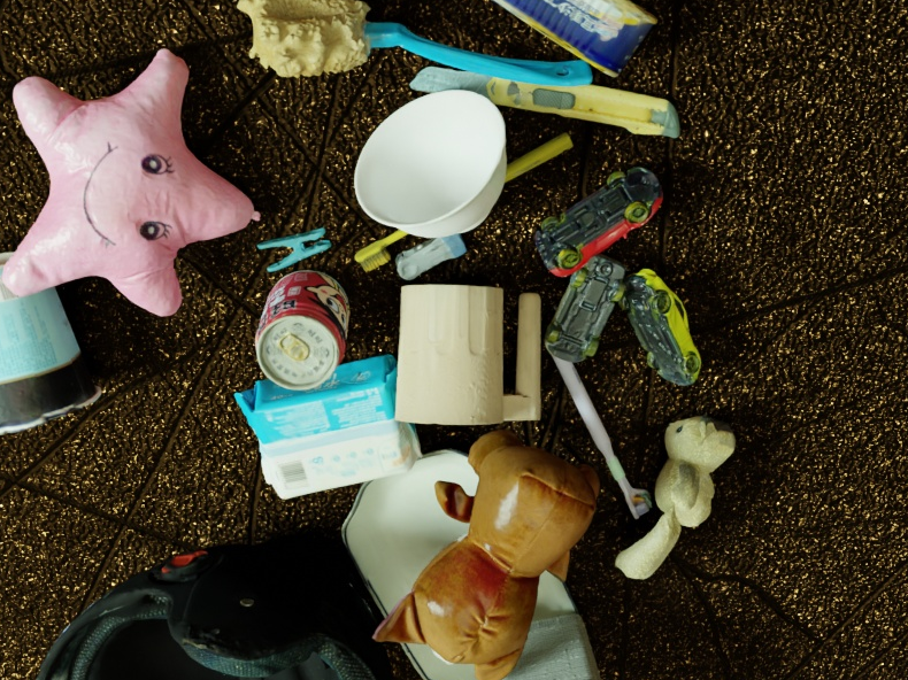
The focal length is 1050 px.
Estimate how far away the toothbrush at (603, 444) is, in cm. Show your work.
Edges: (565, 359), (645, 513)
Real span across the line of sight ≈ 14.8 cm
Span in the image = √((645 − 565)² + (513 − 359)²) = 174 px
Distance = focal length × real span / span in the image = 1050 × 14.8 / 174 = 89.3 cm
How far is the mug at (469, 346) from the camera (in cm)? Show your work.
Edges: (397, 355), (540, 355)
Real span across the line of sight ≈ 11.1 cm
Span in the image = 540 − 397 = 143 px
Distance = focal length × real span / span in the image = 1050 × 11.1 / 143 = 81.5 cm
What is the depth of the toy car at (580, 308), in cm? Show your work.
Edges: (609, 258), (564, 360)
Real span across the line of sight ≈ 8.9 cm
Span in the image = √((609 − 564)² + (360 − 258)²) = 111 px
Distance = focal length × real span / span in the image = 1050 × 8.9 / 111 = 84.2 cm
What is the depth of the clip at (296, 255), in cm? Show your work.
Edges: (266, 269), (331, 244)
Real span across the line of sight ≈ 5.4 cm
Span in the image = √((331 − 266)² + (269 − 244)²) = 70 px
Distance = focal length × real span / span in the image = 1050 × 5.4 / 70 = 81.0 cm
